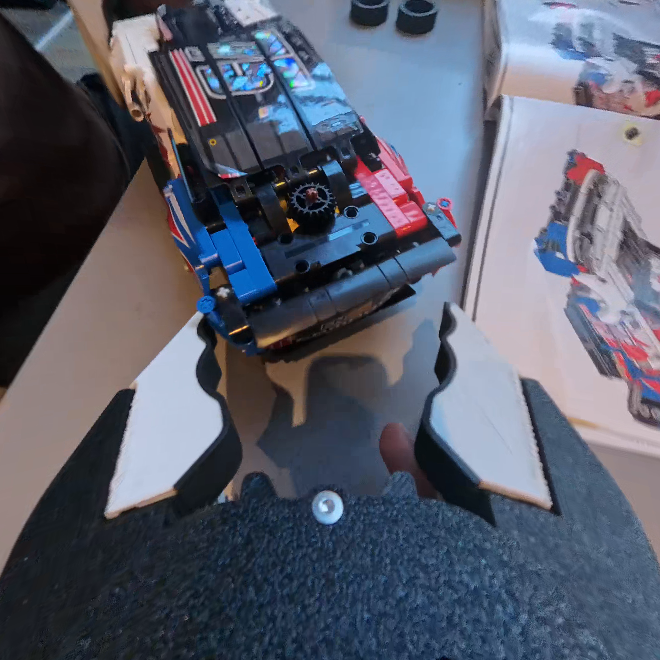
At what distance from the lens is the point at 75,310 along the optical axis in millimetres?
186

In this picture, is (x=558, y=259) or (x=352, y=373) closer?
(x=352, y=373)

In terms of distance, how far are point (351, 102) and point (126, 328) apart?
275 mm

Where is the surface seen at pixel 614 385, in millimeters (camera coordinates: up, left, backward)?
(-33, -167, -163)

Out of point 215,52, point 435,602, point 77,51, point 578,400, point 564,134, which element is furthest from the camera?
point 77,51

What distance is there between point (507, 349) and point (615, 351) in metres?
0.07

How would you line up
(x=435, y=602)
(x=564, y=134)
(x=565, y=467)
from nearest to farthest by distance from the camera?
(x=435, y=602), (x=565, y=467), (x=564, y=134)

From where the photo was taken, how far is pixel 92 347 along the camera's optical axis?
176mm

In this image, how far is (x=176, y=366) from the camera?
0.09 m

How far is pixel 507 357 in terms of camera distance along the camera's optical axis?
0.17 m

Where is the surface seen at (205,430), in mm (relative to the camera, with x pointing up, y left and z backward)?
(-25, 31, -70)

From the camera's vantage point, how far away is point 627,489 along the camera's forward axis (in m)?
0.14

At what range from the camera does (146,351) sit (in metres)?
0.17

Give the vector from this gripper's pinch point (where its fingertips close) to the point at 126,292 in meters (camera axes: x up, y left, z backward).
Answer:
(0.012, 0.140, -0.038)

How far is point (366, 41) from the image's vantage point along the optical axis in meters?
0.30

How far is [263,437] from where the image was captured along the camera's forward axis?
0.16m

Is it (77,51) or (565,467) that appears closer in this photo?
(565,467)

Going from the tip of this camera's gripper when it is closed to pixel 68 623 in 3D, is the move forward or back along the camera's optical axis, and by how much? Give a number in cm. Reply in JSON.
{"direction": "back", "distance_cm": 11.1}

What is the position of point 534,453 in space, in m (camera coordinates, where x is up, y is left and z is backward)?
(-0.029, -0.048, -0.066)

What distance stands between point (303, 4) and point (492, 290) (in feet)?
1.35

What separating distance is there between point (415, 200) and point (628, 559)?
0.14 meters

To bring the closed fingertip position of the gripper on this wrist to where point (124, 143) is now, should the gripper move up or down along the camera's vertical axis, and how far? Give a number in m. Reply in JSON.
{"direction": "up", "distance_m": 0.231}

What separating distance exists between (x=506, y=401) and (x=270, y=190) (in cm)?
11.9

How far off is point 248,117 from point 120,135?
373mm

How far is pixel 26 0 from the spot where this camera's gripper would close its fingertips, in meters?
0.52

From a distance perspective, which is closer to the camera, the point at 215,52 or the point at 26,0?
the point at 215,52

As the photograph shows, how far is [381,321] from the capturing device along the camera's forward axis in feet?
0.60
